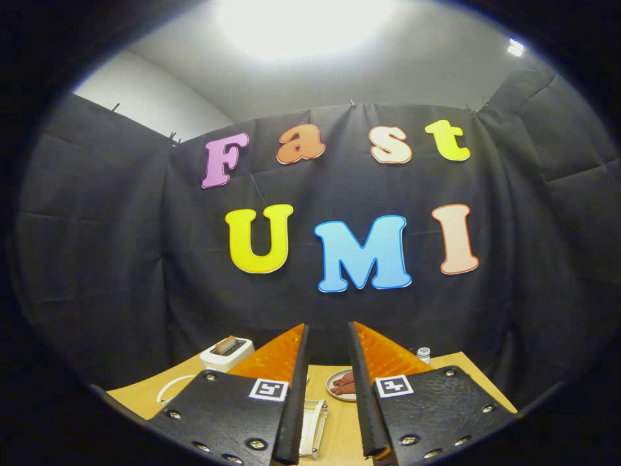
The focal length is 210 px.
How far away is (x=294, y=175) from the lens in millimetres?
857

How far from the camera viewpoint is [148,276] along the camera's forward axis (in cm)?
82.7

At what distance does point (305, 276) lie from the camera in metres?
0.79

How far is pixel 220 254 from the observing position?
0.87 metres

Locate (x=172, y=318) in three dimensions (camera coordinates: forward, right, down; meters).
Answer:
(0.881, -0.764, 0.510)

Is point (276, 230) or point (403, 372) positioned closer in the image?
point (403, 372)

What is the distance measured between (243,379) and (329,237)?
28.86 inches

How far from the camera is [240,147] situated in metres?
0.95

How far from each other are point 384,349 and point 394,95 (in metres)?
2.30

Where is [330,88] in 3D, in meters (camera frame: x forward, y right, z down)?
(1.606, 0.148, -1.619)

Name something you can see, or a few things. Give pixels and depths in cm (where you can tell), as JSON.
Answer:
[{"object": "wooden table", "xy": [341, 433]}, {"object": "white toaster", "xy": [225, 353], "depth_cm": 54.6}, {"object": "small plate", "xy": [332, 390], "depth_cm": 48.3}, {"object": "small white bottle", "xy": [424, 354], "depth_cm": 41.9}]

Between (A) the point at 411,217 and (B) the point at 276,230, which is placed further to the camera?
(B) the point at 276,230

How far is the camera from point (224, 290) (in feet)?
2.76

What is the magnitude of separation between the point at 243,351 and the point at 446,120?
142.6cm

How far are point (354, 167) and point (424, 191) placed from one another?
0.30 metres

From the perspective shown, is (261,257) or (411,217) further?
(261,257)

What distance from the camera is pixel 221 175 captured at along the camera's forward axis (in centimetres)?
93.4

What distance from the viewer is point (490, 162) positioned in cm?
63.6
